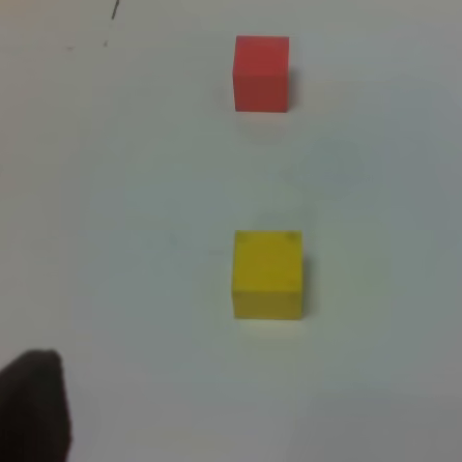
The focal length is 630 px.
The breadth of the red cube at <260, 74> is about 3.9 cm.
Of the yellow cube at <267, 273> and the red cube at <260, 74>, the more remote from the camera is the red cube.
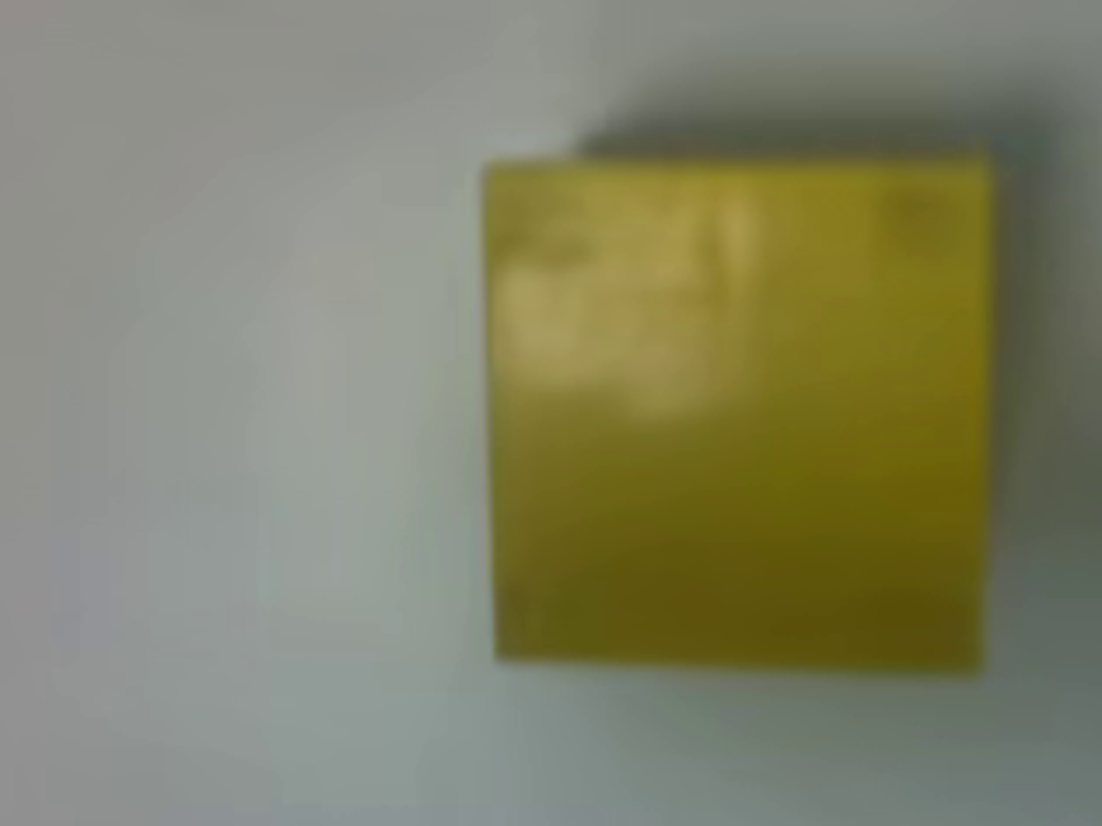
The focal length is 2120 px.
The breadth of the yellow cube is about 3.9 cm.
